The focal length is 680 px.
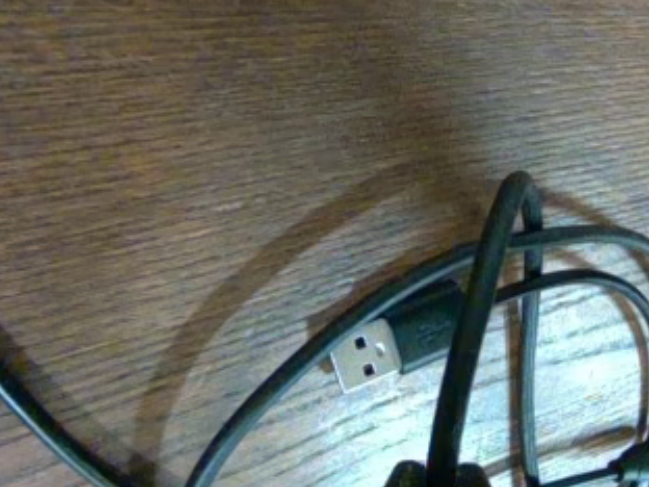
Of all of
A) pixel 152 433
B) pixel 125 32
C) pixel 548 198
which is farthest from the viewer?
pixel 548 198

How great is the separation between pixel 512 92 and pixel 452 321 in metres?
0.050

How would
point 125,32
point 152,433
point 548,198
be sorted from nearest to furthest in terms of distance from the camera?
point 125,32
point 152,433
point 548,198

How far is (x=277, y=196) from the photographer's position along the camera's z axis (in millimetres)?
125

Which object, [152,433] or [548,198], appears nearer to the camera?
[152,433]

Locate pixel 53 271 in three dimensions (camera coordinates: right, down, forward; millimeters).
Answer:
(-41, 4, 114)

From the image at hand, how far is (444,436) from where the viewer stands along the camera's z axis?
0.090m

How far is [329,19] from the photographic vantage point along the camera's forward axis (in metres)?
0.119

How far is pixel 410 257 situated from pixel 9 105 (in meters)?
0.074

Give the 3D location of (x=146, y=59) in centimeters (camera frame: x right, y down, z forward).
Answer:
(-2.6, -2.8, 11.0)

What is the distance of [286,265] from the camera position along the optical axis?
13.0cm

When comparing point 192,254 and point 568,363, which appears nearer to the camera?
point 192,254

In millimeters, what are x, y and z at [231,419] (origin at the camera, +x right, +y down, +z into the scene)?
(-17, 33, 132)

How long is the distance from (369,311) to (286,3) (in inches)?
2.32

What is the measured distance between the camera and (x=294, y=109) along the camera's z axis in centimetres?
12.2

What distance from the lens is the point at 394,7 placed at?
0.123 meters

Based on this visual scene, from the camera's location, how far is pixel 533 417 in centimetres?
16.7

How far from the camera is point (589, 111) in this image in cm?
14.8

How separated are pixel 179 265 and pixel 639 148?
0.112 metres

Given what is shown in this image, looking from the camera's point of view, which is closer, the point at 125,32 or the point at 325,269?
the point at 125,32

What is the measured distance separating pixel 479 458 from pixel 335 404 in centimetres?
4.8

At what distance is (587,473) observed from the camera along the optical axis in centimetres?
18.6

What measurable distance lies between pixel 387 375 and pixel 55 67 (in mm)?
85
